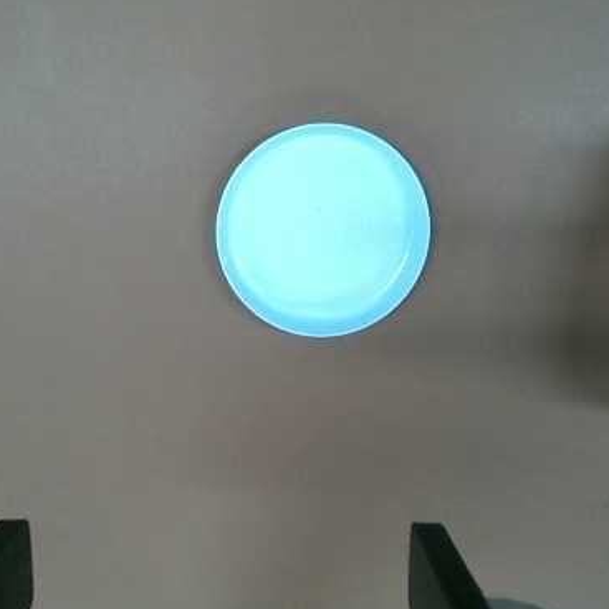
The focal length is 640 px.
the blue plate @ 323,230 how wide
A rough figure will do. Spell it out.
One hundred eighty-five millimetres

Tell me the distance from the camera to the blue plate @ 323,230. A rough figure will do. Spell it out.
Five hundred sixty-nine millimetres

